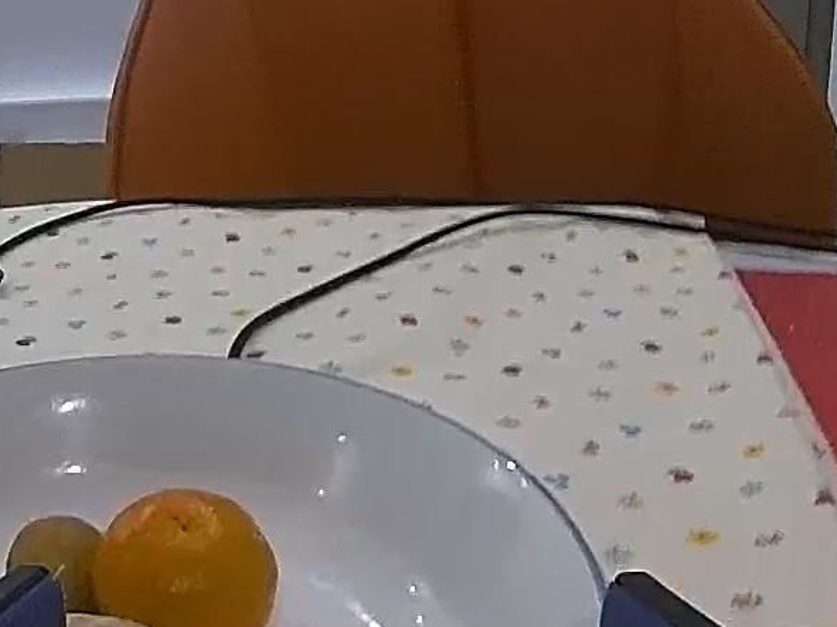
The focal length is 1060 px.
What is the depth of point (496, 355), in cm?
36.4
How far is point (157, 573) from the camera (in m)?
0.206
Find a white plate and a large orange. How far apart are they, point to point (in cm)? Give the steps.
White plate: at (442, 588), depth ~ 22.0 cm
Large orange: at (183, 562), depth ~ 20.6 cm
Gap in the image plane ~ 5.4 cm
Depth gap = 22.0 - 20.6 = 1.4 cm
Straight-line distance = sqrt(gap in the image plane**2 + depth gap**2) = sqrt(5.4**2 + 1.4**2) = 5.6 cm
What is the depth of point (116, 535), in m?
0.216
